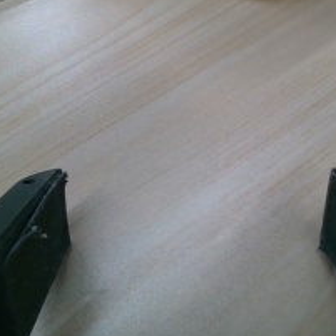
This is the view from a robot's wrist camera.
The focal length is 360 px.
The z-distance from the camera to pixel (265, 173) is 11.7 cm.
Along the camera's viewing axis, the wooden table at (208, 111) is 12.8 cm out.
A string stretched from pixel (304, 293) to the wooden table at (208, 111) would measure 6.6 cm.
